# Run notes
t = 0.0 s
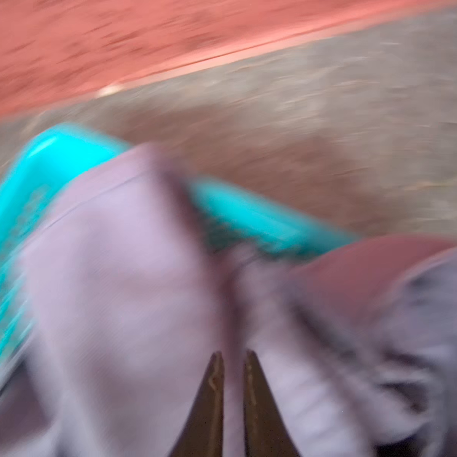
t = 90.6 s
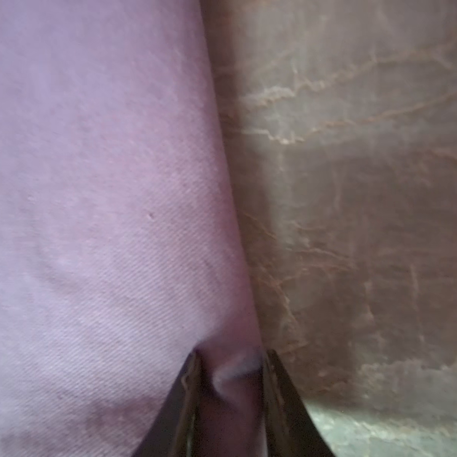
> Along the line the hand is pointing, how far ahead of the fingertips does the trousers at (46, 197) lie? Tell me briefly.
The trousers at (46, 197): 23 mm.
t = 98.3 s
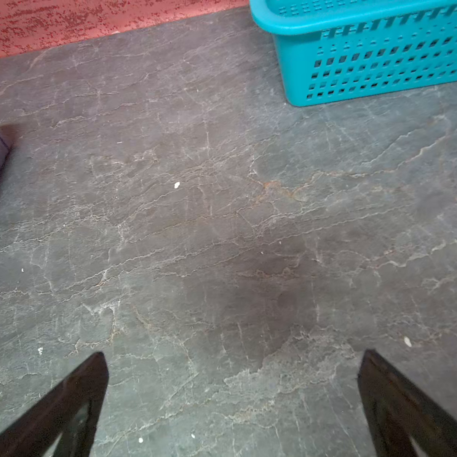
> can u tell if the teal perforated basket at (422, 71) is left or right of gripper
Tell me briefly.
From what I can see, right.
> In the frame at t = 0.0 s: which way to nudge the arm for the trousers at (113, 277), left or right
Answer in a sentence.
It's left for the trousers at (113, 277).
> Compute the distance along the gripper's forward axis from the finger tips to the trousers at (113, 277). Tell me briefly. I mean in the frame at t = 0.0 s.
About 59 mm.
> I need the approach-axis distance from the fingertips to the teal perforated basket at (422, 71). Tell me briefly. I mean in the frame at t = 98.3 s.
220 mm or so.
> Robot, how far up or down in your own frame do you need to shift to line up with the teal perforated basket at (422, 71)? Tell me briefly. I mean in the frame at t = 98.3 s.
Roughly 100 mm up.
